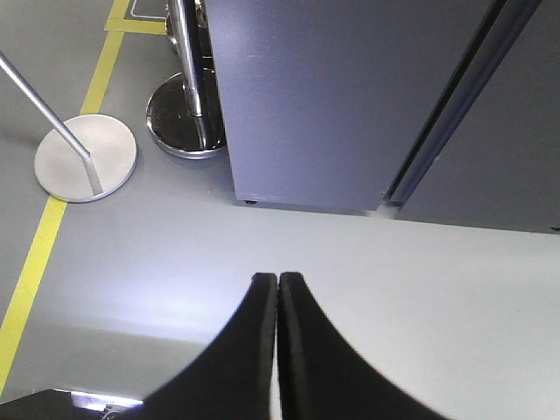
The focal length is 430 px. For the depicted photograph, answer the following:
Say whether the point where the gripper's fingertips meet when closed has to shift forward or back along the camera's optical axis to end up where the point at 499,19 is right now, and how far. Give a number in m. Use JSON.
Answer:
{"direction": "forward", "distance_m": 0.500}

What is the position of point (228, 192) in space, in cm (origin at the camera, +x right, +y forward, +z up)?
(-15.0, 120.8, 0.8)

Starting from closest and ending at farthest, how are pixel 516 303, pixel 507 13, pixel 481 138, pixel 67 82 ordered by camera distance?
pixel 507 13, pixel 481 138, pixel 516 303, pixel 67 82

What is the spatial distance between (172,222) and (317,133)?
52.7 centimetres

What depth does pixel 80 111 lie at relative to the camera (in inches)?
52.13

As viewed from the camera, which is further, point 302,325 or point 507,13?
point 507,13

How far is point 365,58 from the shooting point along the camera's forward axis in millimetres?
658

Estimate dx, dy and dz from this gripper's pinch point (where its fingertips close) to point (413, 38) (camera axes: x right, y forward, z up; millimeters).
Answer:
(187, 502, 253)

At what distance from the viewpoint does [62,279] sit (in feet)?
3.623

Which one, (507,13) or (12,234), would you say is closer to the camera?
(507,13)

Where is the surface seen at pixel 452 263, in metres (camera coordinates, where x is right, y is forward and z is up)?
(0.439, 1.120, -0.178)

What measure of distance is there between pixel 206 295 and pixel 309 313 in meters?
1.034

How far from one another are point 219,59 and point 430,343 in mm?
807

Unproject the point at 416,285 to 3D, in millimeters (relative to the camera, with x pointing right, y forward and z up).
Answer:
(337, 1094, -230)

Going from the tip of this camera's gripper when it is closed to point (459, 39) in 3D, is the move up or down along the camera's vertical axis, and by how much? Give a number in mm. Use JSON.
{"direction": "up", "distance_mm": 253}

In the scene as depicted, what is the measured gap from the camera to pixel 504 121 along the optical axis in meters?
0.775

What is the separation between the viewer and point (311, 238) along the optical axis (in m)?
1.145

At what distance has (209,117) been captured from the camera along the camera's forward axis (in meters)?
1.255

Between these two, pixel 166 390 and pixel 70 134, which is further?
pixel 70 134

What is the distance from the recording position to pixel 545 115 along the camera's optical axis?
74.9 centimetres

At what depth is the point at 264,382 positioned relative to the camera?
0.070m

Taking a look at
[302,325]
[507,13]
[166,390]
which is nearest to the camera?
[166,390]

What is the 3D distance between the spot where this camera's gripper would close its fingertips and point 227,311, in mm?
986

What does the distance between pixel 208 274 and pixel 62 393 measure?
1.339 ft

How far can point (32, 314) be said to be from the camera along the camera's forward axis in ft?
3.498

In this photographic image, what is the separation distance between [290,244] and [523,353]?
2.001ft

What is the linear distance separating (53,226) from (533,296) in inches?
49.23
